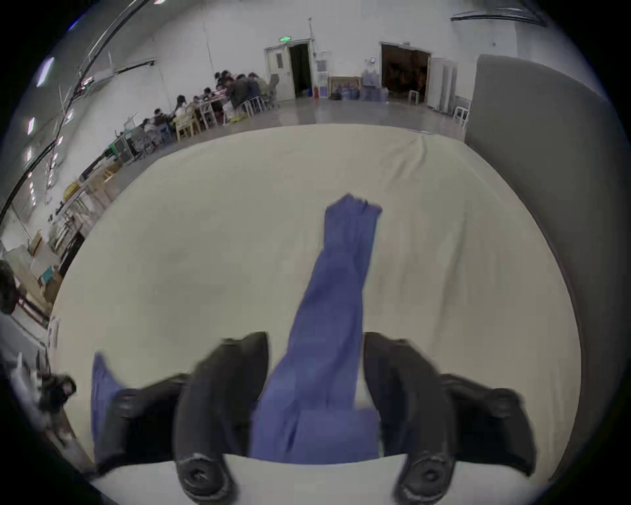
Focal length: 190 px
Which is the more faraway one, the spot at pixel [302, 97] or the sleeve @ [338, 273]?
the spot at pixel [302, 97]

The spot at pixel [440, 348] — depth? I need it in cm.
18.4 centimetres

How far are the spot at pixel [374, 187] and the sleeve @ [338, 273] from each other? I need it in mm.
241 millimetres

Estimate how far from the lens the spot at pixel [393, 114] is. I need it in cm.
303.6 centimetres

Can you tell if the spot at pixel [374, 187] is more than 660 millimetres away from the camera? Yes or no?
no

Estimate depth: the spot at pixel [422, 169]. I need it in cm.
44.3 centimetres

